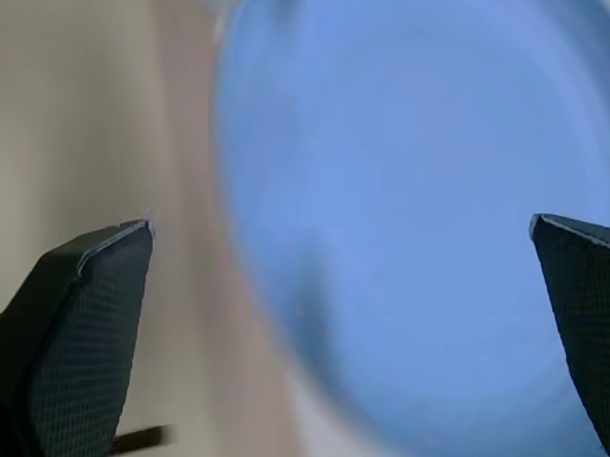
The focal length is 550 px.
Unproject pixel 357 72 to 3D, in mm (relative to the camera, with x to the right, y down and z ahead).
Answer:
(17, -52, 179)

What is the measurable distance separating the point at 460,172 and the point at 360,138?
4.5 centimetres

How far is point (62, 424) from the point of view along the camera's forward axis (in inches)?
2.56

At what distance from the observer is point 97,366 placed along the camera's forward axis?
7.5cm

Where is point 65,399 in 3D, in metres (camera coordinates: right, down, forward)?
(-0.029, 0.021, 0.066)

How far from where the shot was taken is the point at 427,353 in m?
0.167

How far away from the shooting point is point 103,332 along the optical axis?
0.254 feet

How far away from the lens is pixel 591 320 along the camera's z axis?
3.35 inches

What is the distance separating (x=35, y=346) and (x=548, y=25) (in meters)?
0.233

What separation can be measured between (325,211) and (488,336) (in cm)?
6.7

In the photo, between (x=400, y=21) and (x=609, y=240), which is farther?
(x=400, y=21)

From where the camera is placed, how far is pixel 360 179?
0.173 meters

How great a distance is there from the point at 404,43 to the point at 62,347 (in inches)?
6.58

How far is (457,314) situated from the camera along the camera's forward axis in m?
0.176

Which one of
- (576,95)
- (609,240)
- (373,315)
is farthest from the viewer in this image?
(576,95)

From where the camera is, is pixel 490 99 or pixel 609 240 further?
pixel 490 99

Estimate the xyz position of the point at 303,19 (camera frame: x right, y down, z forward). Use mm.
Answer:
(0, -65, 167)

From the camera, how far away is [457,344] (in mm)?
172

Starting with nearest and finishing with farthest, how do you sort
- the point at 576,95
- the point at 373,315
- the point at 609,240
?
the point at 609,240 < the point at 373,315 < the point at 576,95

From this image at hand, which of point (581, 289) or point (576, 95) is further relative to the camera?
point (576, 95)

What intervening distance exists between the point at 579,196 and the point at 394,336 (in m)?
0.109

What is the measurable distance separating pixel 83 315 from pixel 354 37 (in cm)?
14.1

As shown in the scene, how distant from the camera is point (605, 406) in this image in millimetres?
82
